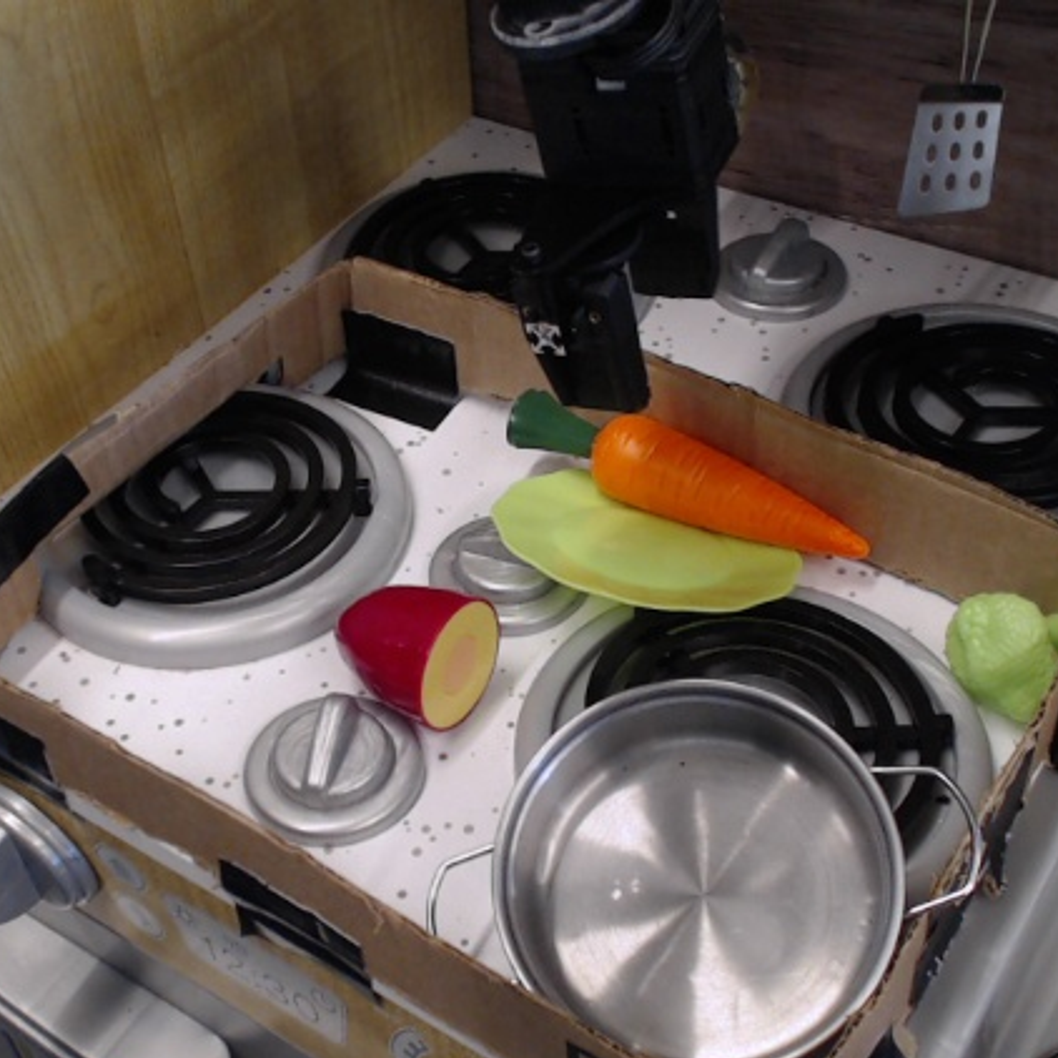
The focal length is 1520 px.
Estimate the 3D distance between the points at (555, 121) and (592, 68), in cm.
2.1
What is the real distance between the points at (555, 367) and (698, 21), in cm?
10.2
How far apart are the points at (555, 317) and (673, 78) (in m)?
0.066
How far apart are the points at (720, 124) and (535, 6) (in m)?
0.057
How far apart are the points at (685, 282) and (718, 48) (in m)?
0.095
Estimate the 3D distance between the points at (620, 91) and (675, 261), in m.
0.092
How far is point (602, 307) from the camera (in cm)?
40.2
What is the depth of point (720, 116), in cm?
39.4
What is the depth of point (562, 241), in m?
0.391
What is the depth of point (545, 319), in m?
0.401
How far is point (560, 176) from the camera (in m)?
0.409
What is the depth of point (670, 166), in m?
0.390
